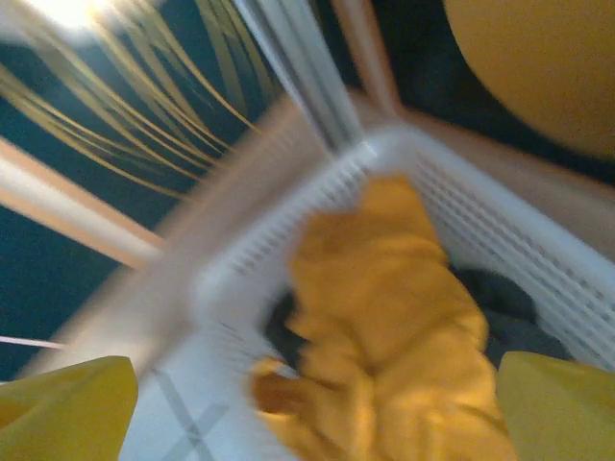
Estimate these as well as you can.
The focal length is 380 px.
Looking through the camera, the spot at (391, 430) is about 0.24m away.
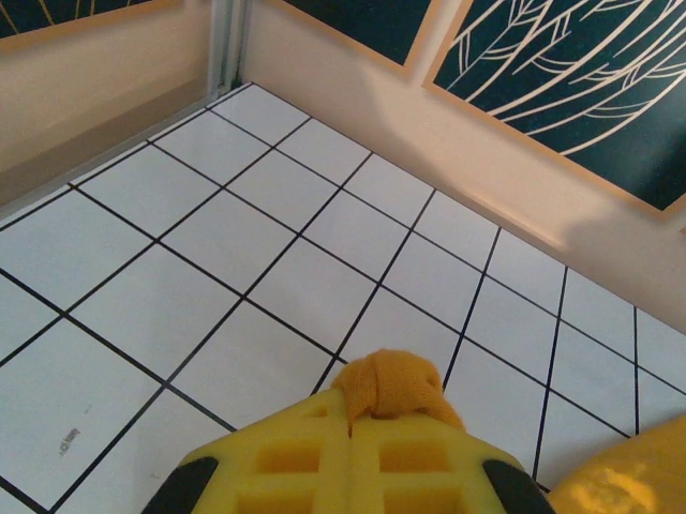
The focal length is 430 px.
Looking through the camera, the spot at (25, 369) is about 0.30m away.
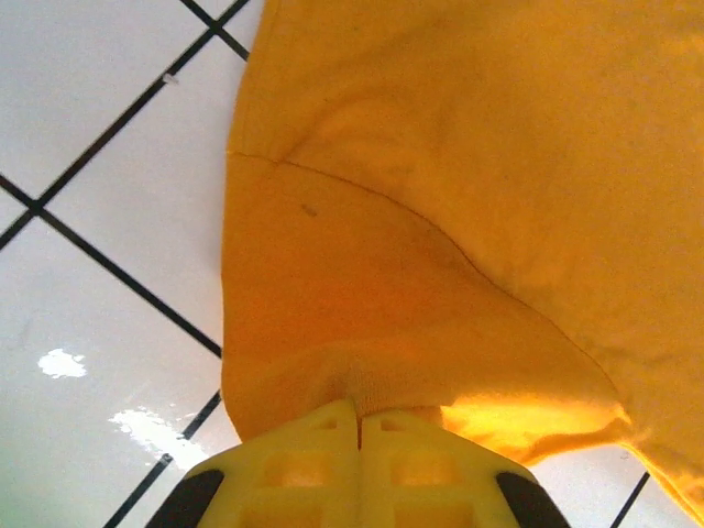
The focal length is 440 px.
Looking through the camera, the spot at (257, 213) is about 0.17m away.
